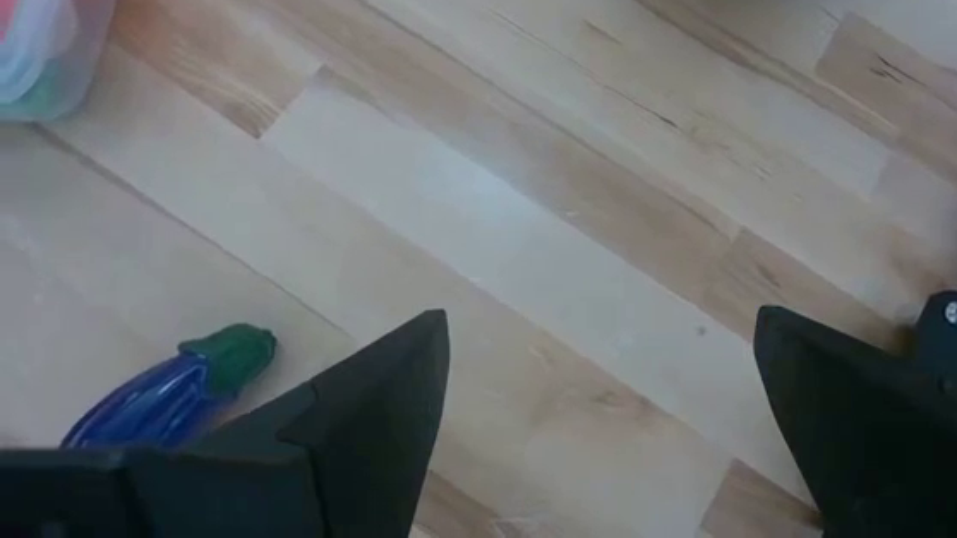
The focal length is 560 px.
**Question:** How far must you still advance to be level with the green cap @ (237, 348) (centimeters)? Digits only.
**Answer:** 7.4

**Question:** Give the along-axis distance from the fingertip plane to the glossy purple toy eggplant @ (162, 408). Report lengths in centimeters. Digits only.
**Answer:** 5.5

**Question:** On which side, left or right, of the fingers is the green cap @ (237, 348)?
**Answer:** left

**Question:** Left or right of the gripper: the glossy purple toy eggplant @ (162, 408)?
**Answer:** left

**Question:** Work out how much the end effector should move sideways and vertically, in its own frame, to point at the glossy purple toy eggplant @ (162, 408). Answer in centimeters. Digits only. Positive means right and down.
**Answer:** -13.9, 6.3

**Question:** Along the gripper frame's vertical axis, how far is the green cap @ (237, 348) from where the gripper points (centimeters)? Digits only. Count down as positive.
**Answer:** 5.2

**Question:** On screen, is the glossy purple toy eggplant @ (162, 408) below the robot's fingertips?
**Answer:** yes

